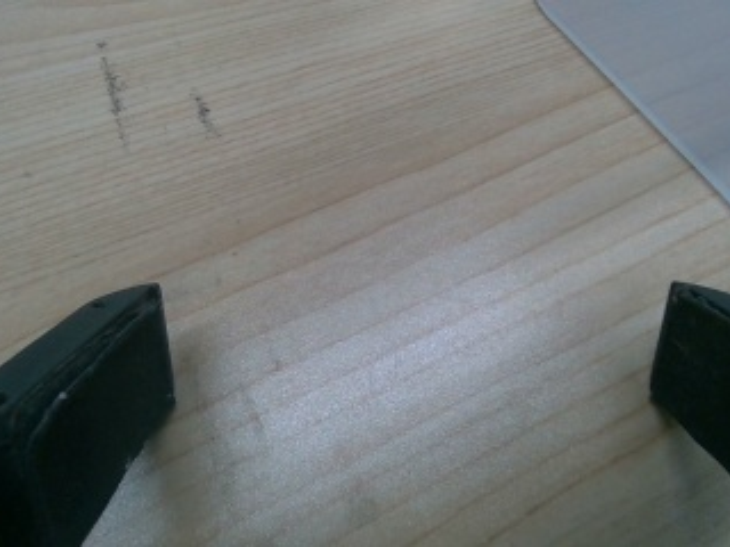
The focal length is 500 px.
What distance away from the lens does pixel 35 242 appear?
0.366 feet

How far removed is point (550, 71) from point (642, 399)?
9.0cm

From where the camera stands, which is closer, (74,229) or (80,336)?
(80,336)

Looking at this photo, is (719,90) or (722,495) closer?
(722,495)

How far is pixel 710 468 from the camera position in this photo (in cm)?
9.2

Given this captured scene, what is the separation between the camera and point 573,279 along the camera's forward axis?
10.9 cm

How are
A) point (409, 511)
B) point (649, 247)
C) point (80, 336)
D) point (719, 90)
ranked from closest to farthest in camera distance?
point (80, 336), point (409, 511), point (649, 247), point (719, 90)

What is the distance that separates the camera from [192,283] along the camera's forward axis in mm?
108

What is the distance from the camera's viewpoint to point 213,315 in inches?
4.11

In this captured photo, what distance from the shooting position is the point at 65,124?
0.127m

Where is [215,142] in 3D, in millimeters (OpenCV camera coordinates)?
(-38, -33, 125)

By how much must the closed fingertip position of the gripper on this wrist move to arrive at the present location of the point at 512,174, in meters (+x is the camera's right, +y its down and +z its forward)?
(0.028, -0.032, 0.008)

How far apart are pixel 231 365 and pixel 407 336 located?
36 millimetres

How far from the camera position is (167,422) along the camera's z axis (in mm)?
95

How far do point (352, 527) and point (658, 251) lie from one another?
0.089 m

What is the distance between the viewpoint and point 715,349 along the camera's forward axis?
0.075m

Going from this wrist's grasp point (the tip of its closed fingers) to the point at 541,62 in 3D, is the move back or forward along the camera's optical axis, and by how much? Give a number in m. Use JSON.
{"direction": "forward", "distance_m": 0.025}

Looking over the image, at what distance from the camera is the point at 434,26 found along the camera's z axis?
145 millimetres

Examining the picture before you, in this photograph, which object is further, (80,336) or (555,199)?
(555,199)

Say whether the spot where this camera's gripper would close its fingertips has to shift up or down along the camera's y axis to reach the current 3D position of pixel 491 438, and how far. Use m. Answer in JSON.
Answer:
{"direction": "down", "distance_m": 0.024}

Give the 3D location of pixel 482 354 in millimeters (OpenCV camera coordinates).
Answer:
(24, 17, 102)

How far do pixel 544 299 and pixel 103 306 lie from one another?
85 mm

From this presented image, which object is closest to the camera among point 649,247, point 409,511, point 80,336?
point 80,336

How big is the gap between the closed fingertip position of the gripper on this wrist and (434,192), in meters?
0.029

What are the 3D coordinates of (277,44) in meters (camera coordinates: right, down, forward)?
(-0.025, -0.065, 0.141)

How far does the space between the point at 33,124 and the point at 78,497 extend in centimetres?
10.6

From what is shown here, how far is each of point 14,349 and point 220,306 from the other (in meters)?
0.042
